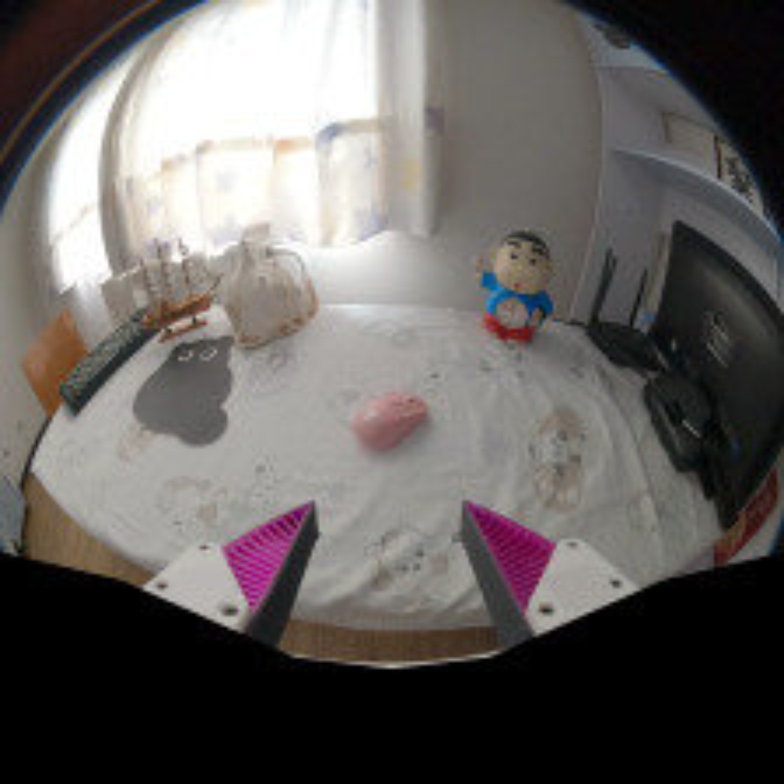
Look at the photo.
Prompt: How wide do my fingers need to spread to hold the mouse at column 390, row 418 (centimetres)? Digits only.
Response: 6.0

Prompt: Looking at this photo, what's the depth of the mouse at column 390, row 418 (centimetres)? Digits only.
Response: 39.2

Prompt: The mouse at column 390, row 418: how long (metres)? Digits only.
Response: 0.092

